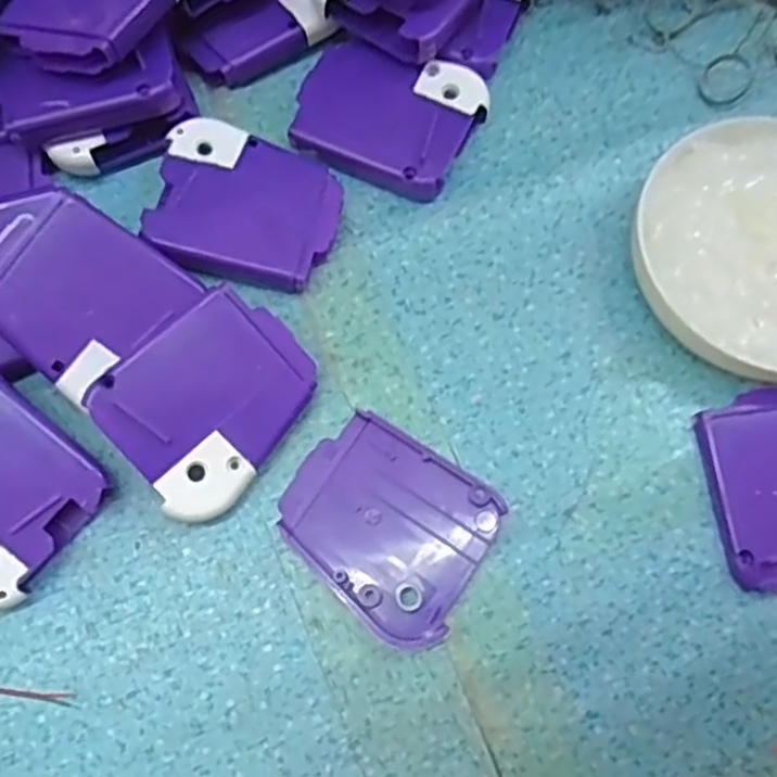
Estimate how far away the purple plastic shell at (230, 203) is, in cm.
25.8
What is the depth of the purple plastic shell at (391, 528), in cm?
23.1
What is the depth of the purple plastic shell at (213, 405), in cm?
23.0
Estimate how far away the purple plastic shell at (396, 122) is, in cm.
27.3
